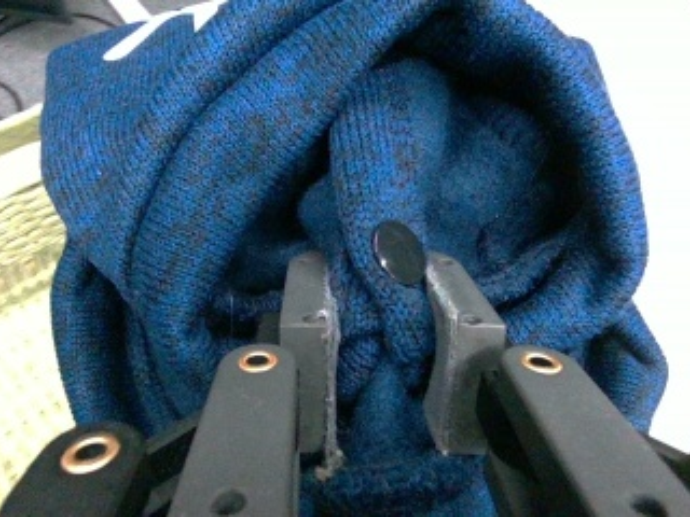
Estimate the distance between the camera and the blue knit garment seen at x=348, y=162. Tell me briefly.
94 millimetres from the camera.
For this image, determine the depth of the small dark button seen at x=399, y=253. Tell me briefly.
Maybe 93 millimetres.
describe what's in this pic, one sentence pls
A dark grey two-jaw gripper is closing around a fold of crumpled blue knit fabric with a dark round button on it.
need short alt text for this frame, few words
Gripper jaws on blue knit fabric
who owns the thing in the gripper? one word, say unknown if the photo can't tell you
Unknown
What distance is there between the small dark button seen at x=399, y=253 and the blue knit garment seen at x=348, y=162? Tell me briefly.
Around 21 millimetres.
